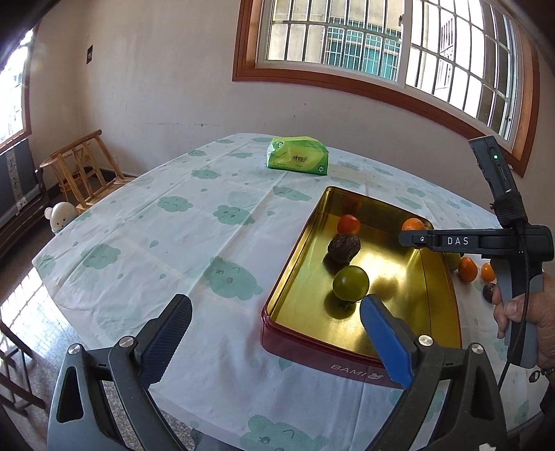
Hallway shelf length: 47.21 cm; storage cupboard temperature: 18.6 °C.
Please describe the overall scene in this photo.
A robot gripper's two dark jaws reach in from the bottom edge over a large table with a patterned covering, where an open container holds a few round items. Another dark gripper device, held by a person's hand, reaches in from the right with an orange item at its tip. The room has pale walls, barred windows and a wooden chair on the left.
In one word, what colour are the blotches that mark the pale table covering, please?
Green
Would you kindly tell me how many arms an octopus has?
An octopus has eight arms.
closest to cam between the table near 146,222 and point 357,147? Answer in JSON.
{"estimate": "table near 146,222"}
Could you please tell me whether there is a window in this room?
Yes, there is.
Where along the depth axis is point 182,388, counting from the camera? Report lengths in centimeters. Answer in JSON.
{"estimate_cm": 12}
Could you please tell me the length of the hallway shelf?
The hallway shelf is 47.21 cm long.
